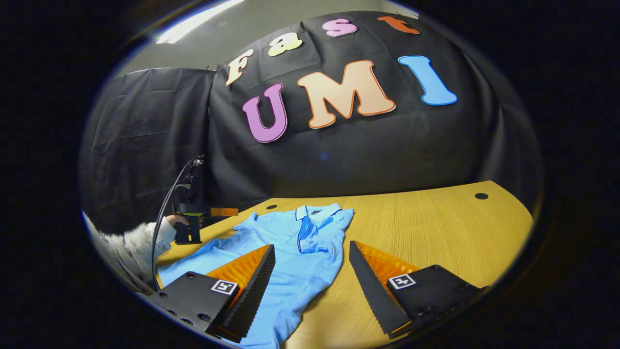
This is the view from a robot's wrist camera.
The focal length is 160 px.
What's the depth to the spot at pixel (191, 142)? Reply in plain English. About 78.1 cm from the camera.
What's the as-the-crow-flies distance from the spot at pixel (191, 142) to the spot at pixel (304, 284)? Reply in plain English. They're about 107.7 cm apart.
please estimate depth for the shirt at (290, 242)
Reply in plain English. About 37.1 cm from the camera.
